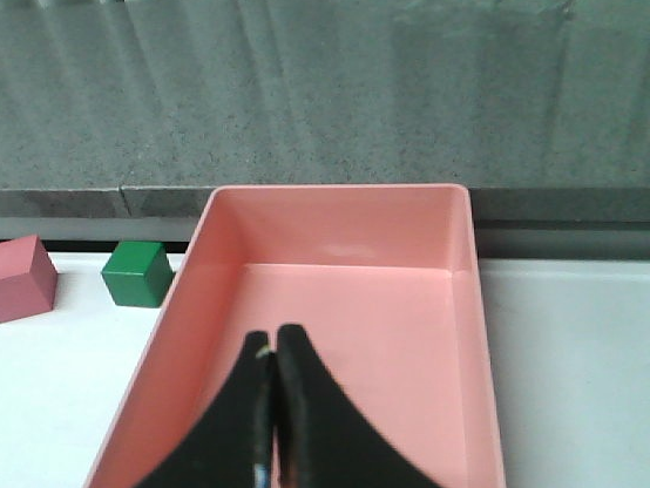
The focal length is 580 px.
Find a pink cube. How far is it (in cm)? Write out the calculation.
Position in the image: (14, 277)
Endpoints: (4, 242), (23, 317)
Apparent size = sqrt((23 - 4)^2 + (317 - 242)^2) = 77 px
Physical size ≈ 8.2 cm
Depth = focal length * physical size / apparent size = 580 * 8.2 / 77 = 61.8 cm
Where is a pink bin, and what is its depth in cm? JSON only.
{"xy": [370, 265], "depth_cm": 58.7}
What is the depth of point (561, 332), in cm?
50.6
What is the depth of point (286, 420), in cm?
8.8
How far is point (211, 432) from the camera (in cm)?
7.7
